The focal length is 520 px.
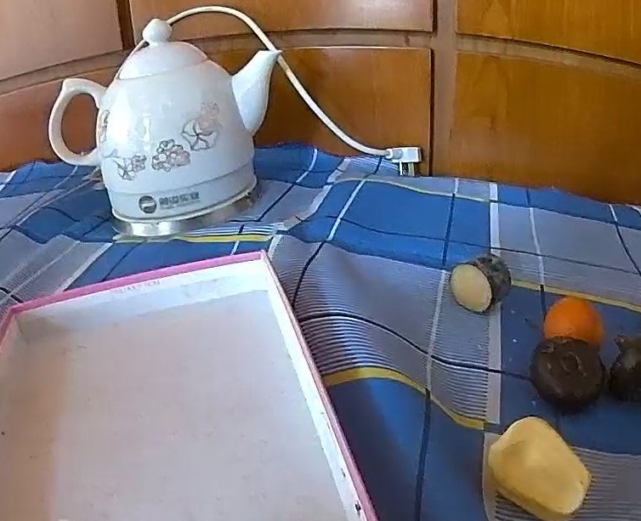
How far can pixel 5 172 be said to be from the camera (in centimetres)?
74.8

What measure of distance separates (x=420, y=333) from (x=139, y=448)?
182 mm

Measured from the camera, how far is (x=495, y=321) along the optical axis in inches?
13.33

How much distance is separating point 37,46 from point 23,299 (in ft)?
1.501

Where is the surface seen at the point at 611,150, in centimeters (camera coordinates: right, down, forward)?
(33.4, -14.4, 53.5)

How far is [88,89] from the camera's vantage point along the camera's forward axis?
45.7 centimetres

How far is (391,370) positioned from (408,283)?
4.84 inches

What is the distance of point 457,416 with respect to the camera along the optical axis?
0.849 feet

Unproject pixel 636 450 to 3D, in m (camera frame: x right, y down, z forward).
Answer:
(0.174, 0.094, 0.234)

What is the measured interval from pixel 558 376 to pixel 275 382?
15.8cm

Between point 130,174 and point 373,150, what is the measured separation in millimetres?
247

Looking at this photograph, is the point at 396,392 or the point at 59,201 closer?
the point at 396,392

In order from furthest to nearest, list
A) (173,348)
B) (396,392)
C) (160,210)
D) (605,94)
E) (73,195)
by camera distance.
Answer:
(73,195) → (605,94) → (160,210) → (173,348) → (396,392)

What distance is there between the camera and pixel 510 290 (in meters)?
0.374

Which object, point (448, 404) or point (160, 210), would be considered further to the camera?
point (160, 210)

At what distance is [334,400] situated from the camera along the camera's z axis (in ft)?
0.846

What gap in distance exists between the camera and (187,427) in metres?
0.254

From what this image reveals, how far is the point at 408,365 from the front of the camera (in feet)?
0.912

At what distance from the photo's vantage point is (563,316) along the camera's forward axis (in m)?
0.294

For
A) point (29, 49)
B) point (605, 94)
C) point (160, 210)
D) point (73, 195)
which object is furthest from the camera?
point (29, 49)

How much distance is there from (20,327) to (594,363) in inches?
14.63

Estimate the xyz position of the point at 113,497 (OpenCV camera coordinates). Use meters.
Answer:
(-0.099, 0.109, 0.215)

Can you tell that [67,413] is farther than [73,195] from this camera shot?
No
